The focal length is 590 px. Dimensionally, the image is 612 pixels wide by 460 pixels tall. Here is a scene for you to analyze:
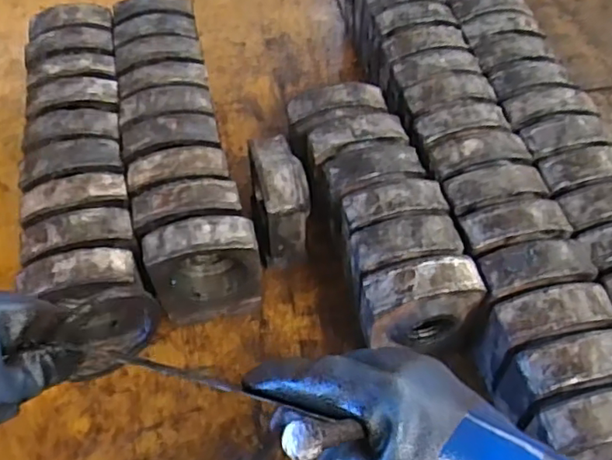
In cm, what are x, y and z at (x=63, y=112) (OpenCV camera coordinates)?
(-41.8, -20.1, 104.1)

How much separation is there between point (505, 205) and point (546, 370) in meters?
0.267

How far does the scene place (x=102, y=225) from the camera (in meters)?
0.884

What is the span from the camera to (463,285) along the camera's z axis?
80.8cm

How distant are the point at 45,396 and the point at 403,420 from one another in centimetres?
77.2

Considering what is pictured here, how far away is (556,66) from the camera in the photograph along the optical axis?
44.50 inches

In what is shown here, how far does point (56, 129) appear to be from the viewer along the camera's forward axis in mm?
1026

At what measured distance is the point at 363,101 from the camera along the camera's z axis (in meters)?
1.050

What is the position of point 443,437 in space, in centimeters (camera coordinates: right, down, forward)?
(7.1, 10.8, 30.1)

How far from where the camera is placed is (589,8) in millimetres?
1596

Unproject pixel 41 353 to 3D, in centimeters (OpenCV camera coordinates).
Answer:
(-18.3, 8.6, 41.0)

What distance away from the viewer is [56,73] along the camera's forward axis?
108.7 centimetres

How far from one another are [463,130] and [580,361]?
0.437m

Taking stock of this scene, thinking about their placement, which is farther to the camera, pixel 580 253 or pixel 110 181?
pixel 110 181

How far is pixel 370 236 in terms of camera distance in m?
0.868

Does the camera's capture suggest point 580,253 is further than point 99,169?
No

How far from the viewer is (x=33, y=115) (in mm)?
1051

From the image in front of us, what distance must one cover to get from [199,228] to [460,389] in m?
0.594

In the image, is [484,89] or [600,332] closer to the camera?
[600,332]

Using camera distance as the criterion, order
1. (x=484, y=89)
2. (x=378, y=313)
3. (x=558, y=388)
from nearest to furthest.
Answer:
(x=558, y=388), (x=378, y=313), (x=484, y=89)

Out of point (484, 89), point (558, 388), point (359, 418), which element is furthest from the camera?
point (484, 89)

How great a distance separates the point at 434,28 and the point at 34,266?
84.1 centimetres

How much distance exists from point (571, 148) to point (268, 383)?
839 mm
